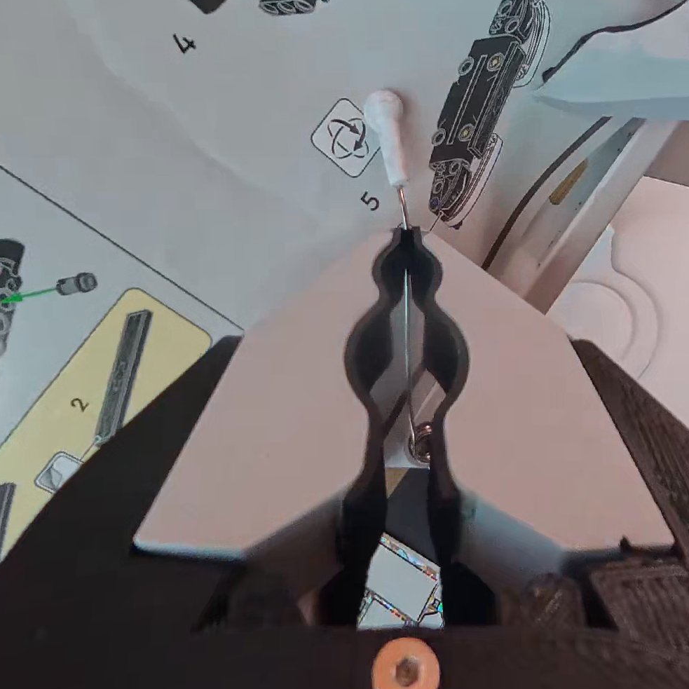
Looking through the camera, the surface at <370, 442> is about 8 centimetres away.
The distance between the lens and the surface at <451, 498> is 7 centimetres.
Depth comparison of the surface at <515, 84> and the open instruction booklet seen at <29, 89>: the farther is the surface at <515, 84>.
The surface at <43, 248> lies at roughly 13 centimetres from the camera.
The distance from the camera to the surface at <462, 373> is 9 centimetres.
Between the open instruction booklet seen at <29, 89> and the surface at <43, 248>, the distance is 3 centimetres.
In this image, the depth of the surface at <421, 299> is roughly 12 centimetres.
